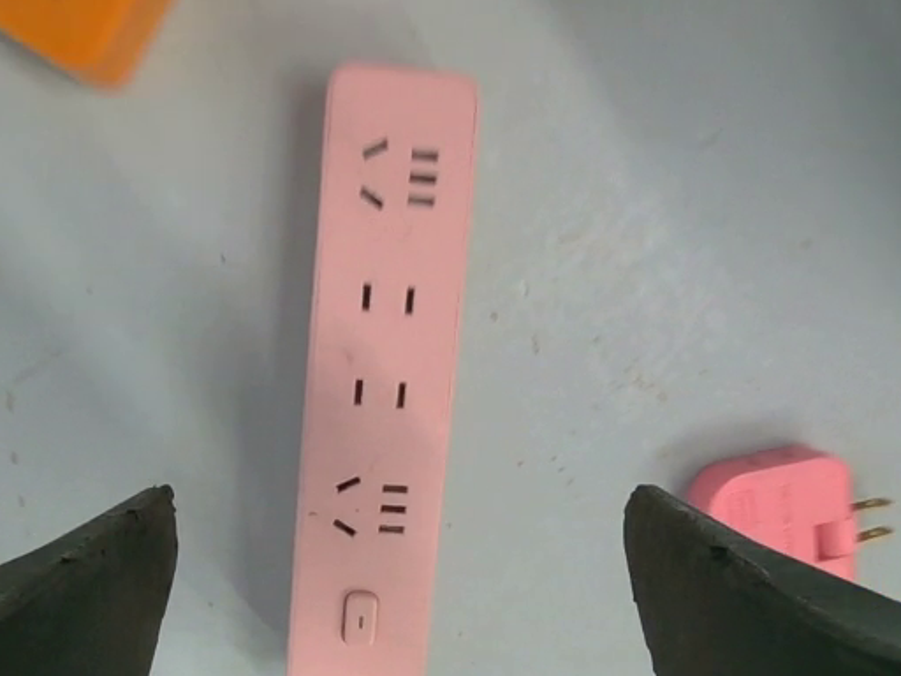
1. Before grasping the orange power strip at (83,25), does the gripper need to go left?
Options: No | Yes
Yes
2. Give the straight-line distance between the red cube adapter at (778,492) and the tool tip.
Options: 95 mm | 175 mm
175 mm
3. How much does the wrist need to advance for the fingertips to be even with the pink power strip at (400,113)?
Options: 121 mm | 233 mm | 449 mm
121 mm
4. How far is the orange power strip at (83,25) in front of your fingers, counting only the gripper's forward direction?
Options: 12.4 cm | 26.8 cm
12.4 cm
